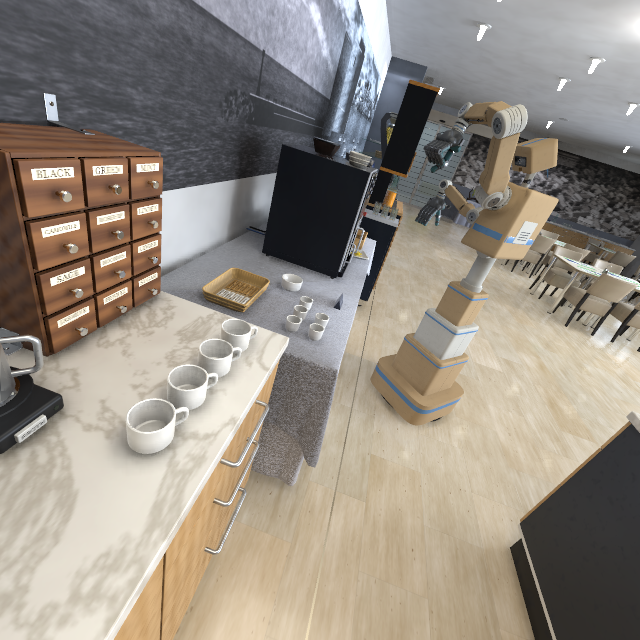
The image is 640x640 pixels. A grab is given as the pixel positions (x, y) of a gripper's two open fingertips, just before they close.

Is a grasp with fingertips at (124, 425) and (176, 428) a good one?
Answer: Yes

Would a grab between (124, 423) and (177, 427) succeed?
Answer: Yes

